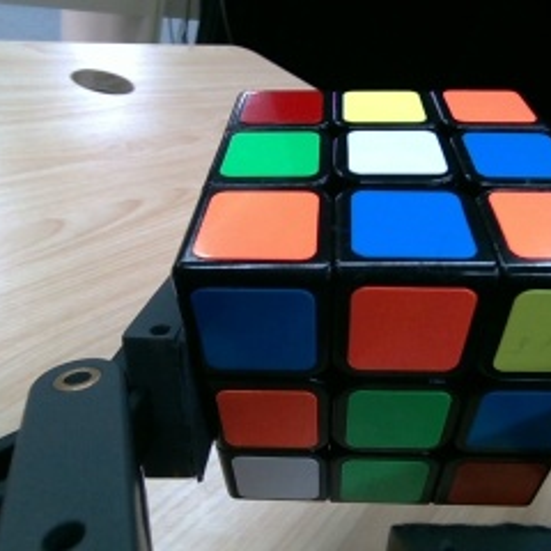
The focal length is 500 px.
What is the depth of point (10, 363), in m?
0.194
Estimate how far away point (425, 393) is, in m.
0.078
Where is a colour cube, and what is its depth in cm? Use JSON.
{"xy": [405, 299], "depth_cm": 6.6}
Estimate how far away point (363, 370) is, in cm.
7.5
